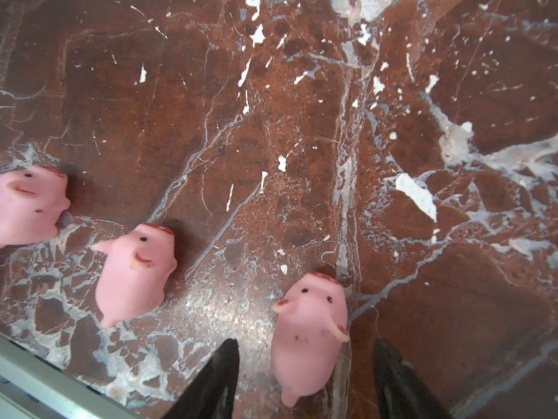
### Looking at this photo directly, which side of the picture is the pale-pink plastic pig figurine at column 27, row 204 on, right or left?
left

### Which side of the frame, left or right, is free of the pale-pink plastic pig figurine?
right

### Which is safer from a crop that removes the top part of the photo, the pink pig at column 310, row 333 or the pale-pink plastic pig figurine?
the pink pig

